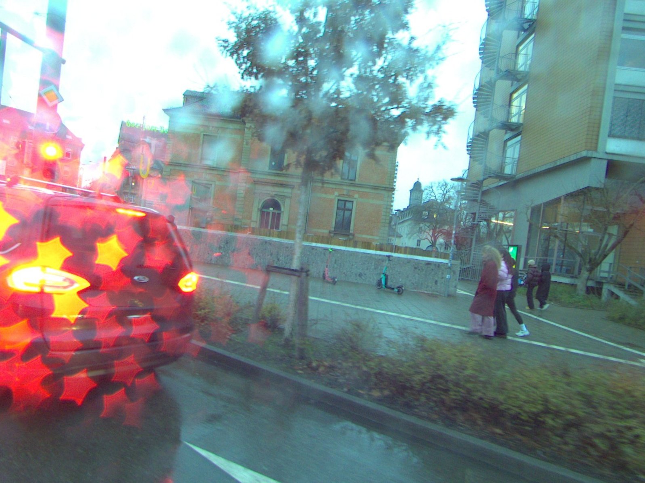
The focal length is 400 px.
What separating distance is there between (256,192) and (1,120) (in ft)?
79.5

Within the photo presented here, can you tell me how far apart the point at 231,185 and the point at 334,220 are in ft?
30.5

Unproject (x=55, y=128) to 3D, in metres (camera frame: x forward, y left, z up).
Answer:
(9.73, 6.75, 2.75)

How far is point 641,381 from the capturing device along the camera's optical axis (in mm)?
3738

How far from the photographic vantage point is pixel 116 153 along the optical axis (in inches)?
415

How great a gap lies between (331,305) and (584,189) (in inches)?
777

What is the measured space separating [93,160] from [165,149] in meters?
25.5

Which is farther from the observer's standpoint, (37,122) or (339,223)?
(339,223)

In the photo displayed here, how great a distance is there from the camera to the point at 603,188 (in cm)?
2039

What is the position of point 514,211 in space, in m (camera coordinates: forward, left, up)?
(29.76, -13.89, 2.08)

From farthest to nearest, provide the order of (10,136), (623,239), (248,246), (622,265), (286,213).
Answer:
1. (286,213)
2. (622,265)
3. (623,239)
4. (248,246)
5. (10,136)

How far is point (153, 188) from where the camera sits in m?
25.3

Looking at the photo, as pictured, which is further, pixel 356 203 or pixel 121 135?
pixel 356 203

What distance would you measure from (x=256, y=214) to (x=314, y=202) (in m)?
5.07

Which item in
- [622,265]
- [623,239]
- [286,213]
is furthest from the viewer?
[286,213]

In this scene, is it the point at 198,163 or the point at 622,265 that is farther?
the point at 198,163

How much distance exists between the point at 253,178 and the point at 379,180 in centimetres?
1069

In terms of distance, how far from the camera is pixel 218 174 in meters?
34.1

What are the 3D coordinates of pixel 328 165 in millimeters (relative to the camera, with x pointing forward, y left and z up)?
(6137, -81, 1124)

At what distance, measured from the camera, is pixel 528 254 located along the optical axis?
2752cm

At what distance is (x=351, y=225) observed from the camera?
112 feet

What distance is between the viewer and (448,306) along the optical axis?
12207 millimetres

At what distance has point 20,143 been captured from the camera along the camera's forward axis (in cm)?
937
